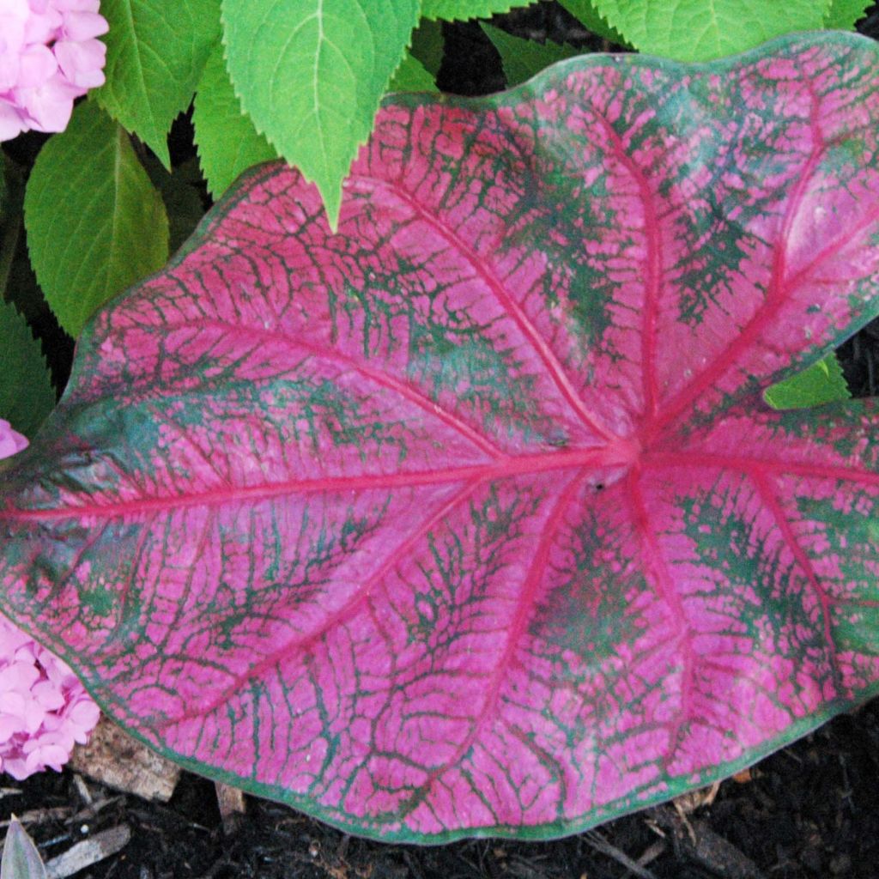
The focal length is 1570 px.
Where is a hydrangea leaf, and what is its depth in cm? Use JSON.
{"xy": [92, 216], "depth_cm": 56.8}
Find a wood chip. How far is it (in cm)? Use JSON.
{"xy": [124, 764], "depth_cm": 61.7}
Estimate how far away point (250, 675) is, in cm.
46.2
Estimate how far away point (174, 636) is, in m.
0.463
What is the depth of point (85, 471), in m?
0.459
